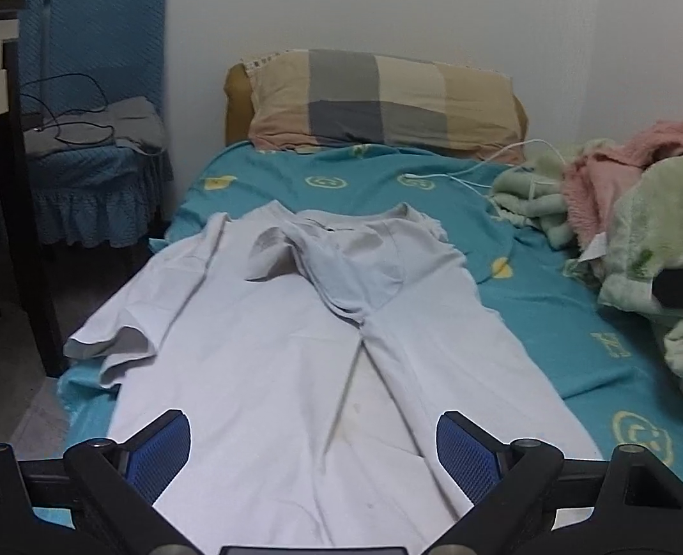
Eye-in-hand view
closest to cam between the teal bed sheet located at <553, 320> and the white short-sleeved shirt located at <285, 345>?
The white short-sleeved shirt is nearer the lens.

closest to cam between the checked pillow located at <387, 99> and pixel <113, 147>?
Pixel <113, 147> is nearer the lens.

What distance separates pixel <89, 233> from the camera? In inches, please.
That's 39.6in.

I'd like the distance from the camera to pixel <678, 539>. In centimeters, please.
Depth: 5.3cm.

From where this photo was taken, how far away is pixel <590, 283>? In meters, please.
Maybe 0.658m.

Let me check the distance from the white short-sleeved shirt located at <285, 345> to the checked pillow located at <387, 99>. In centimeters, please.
Somewhere around 85.9cm.

